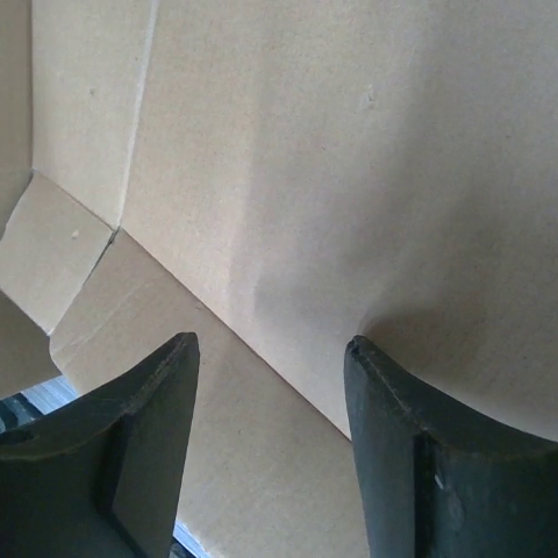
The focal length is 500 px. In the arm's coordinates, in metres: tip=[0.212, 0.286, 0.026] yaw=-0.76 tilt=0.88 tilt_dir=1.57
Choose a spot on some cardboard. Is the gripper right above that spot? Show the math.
Cardboard: at (269, 500)
Spot straight below the gripper: (295, 333)
Offset right in the image ≈ 0.001 m
Offset up in the image ≈ -0.053 m
Image right, in the arm's axes = (cos(yaw), sin(yaw)) = (cos(-0.76), sin(-0.76)) = (0.725, -0.689)
Image up, in the arm's axes = (-sin(yaw), cos(yaw)) = (0.689, 0.725)
Move = offset right × image right + offset up × image up = 0.001 × (0.725, -0.689) + (-0.053) × (0.689, 0.725) = (-0.036, -0.039) m
New position = tip + move = (0.212, 0.286) + (-0.036, -0.039) = (0.176, 0.247) m
Length of the move = √((-0.036)² + (-0.039)²) = 0.053 m
Lined up (within 0.02 m)? 0.053 ≥ 0.02, so no
